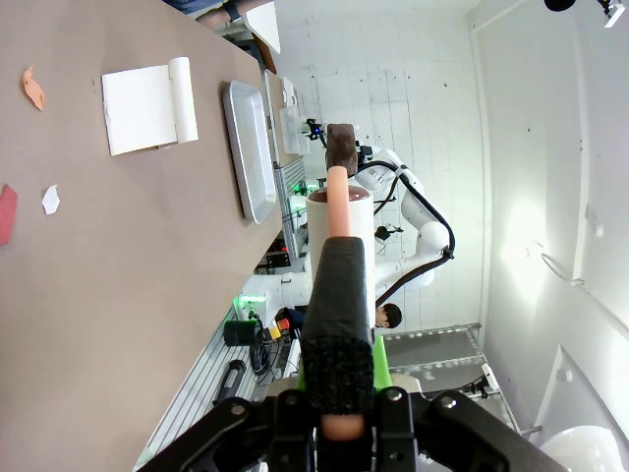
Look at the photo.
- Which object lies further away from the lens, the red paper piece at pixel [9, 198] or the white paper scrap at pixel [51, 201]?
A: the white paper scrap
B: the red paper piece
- A
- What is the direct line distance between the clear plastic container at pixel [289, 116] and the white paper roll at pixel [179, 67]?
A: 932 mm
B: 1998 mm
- B
